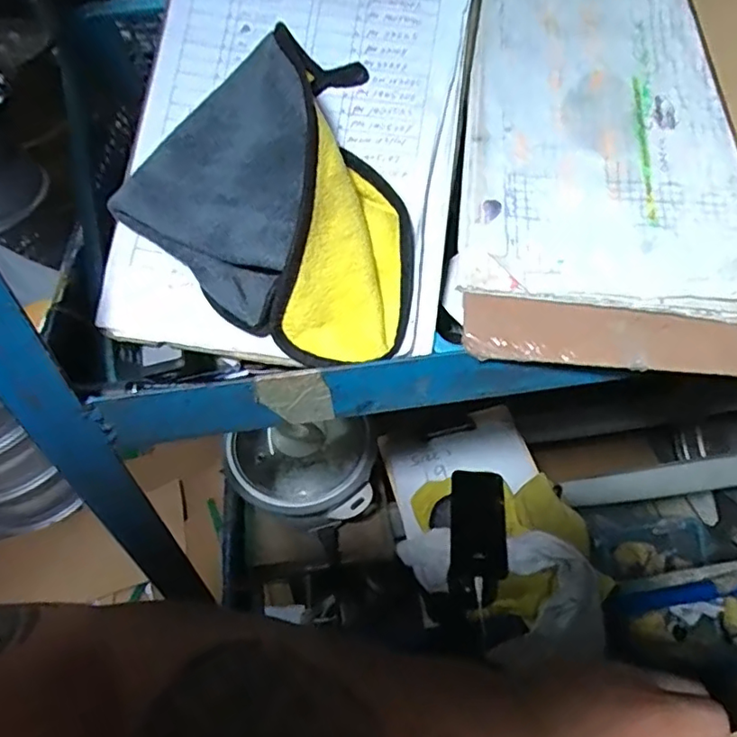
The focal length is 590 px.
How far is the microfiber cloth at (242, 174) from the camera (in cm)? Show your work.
Endpoints: (169, 134), (398, 350)
Actual span ≈ 19.6 cm
Span in pixels = sqrt((398 - 169)^2 + (350 - 134)^2) = 315 px
Depth = focal length * actual span / span in pixels = 590 * 19.6 / 315 = 36.7 cm
